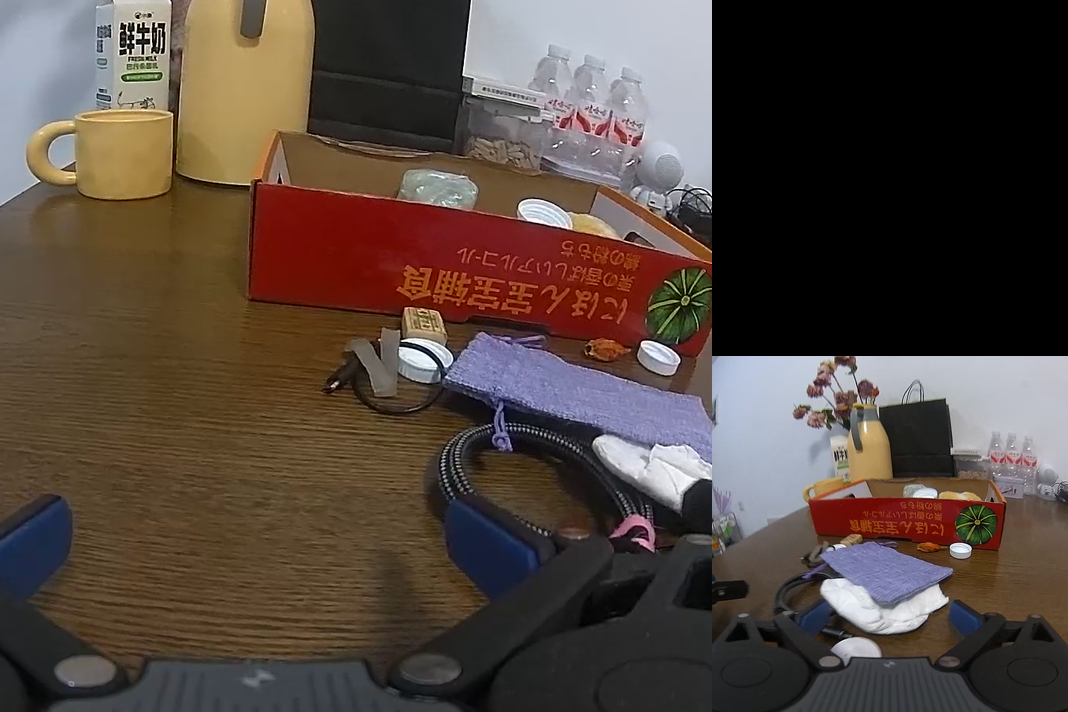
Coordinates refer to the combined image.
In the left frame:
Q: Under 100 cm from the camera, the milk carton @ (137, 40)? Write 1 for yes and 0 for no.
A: 1
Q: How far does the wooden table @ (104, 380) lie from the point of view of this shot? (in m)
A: Depth: 0.249 m.
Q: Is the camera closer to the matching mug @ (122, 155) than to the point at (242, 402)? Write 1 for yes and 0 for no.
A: 0
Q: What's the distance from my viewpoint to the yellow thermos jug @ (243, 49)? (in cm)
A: Approximately 51.0 cm.
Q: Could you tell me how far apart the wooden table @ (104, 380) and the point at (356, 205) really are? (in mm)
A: Looks like 159 mm.
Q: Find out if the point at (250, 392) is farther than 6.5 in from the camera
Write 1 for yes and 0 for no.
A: 1
